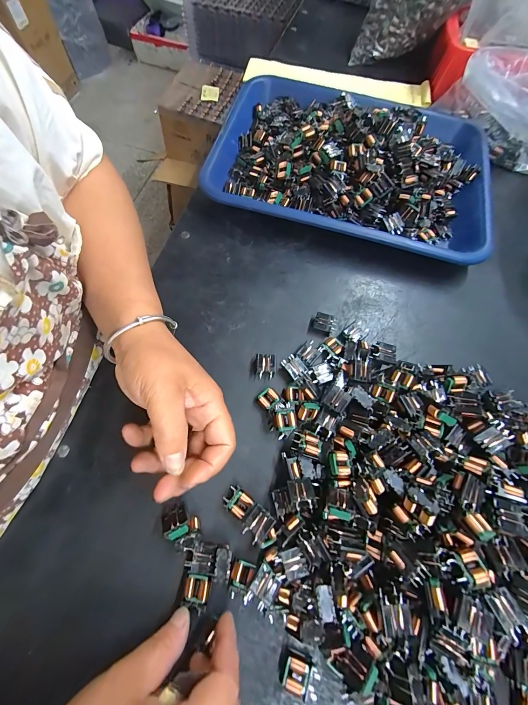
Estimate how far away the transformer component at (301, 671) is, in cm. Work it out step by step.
Edge pixels: (306, 662), (296, 697)
Physical size ≈ 2.5 cm
Size in the image = √((306 - 296)² + (697 - 662)²) = 36 px
Focal length ≈ 310 px
Distance = focal length × physical size / size in the image = 310 × 2.5 / 36 = 21.5 cm
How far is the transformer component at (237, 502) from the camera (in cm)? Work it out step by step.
Edge pixels: (229, 487), (252, 509)
Physical size ≈ 2.6 cm
Size in the image = √((252 - 229)² + (509 - 487)²) = 32 px
Distance = focal length × physical size / size in the image = 310 × 2.6 / 32 = 25.2 cm
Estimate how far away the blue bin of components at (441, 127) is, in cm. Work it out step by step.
Edge pixels: (211, 147), (491, 220)
Physical size ≈ 36.9 cm
Size in the image = √((491 - 211)² + (220 - 147)²) = 289 px
Distance = focal length × physical size / size in the image = 310 × 36.9 / 289 = 39.6 cm
